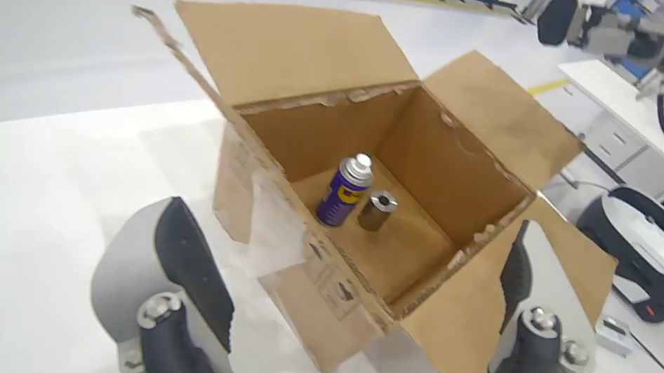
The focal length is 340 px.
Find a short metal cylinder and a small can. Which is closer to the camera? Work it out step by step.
Short metal cylinder: pixel (380, 206), depth ≈ 45.2 cm
Small can: pixel (352, 177), depth ≈ 39.6 cm
Comparison: 39.6 < 45.2
Closer to the camera: small can
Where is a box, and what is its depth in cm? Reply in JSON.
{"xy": [315, 87], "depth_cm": 36.5}
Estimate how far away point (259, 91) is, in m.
0.321
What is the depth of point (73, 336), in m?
0.281
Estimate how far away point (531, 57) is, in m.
3.891
